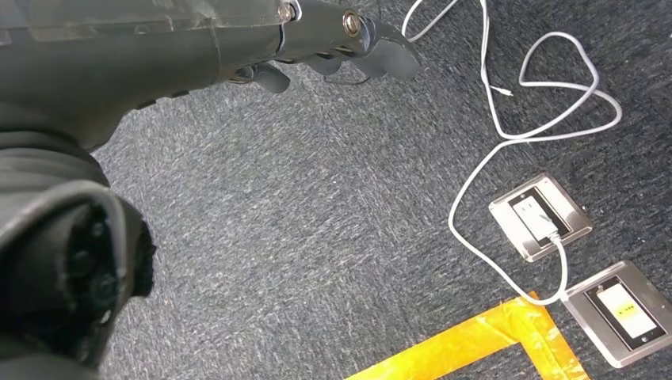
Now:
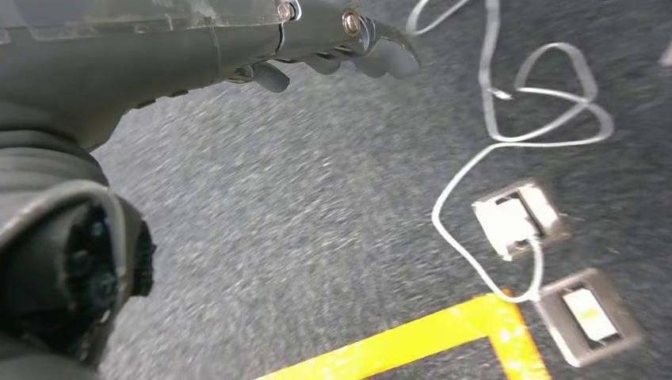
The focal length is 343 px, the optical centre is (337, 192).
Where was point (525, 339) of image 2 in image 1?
[559, 342]
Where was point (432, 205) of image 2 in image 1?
[446, 211]
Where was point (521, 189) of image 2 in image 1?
[536, 185]
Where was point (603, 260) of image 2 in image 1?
[632, 252]
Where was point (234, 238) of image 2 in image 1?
[253, 265]
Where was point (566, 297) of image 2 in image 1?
[598, 294]
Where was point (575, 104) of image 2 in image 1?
[580, 92]
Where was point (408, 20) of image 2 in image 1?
[402, 25]
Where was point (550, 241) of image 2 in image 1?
[573, 236]
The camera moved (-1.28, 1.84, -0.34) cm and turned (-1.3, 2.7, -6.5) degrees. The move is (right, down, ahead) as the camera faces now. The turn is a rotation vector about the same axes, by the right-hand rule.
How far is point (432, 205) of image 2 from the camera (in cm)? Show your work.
Match in image 1: (446, 211)
Lens distortion: small
With the camera's turn undone = (446, 211) rotated by (1.3, -2.7, 6.5) degrees = (426, 214)
Parallax in y = 214 − 205 = 9 px, too small to triangulate
Estimated depth ≈ 64.7 cm
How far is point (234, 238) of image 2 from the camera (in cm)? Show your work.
Match in image 1: (253, 265)
Lens distortion: small
With the camera's turn undone = (253, 265) rotated by (1.3, -2.7, 6.5) degrees = (229, 247)
Parallax in y = 247 − 238 = 9 px, too small to triangulate
Estimated depth ≈ 76.3 cm
